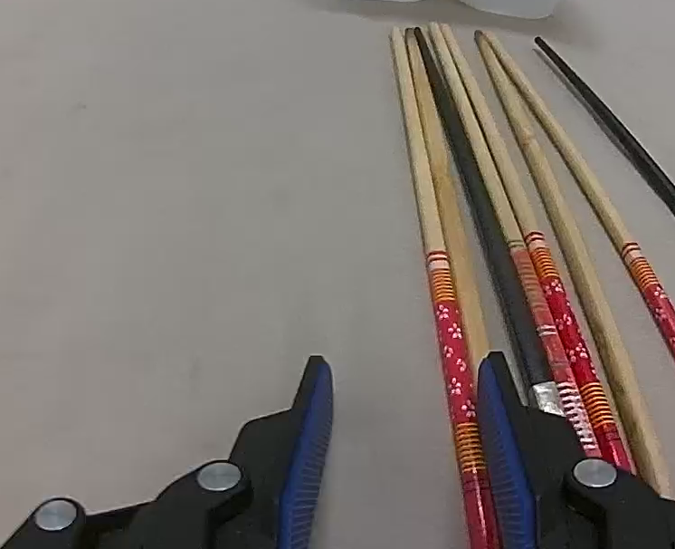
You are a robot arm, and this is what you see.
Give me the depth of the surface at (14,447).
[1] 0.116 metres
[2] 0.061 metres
1

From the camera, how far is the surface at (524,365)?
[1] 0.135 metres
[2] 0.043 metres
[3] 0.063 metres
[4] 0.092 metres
1

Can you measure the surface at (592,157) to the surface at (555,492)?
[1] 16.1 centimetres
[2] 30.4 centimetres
1

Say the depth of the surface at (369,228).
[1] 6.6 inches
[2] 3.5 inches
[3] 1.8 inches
1

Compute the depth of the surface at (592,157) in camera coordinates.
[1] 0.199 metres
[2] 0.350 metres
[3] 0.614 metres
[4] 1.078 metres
1

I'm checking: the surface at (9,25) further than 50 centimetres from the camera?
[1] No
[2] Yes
1

